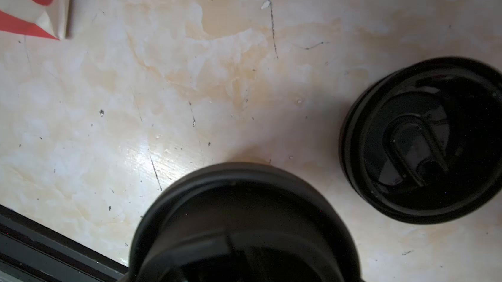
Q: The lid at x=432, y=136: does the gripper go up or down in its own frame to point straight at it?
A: Up.
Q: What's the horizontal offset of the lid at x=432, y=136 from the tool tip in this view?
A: Right by 12.6 centimeters.
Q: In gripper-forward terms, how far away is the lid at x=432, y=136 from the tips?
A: 6.4 centimeters.
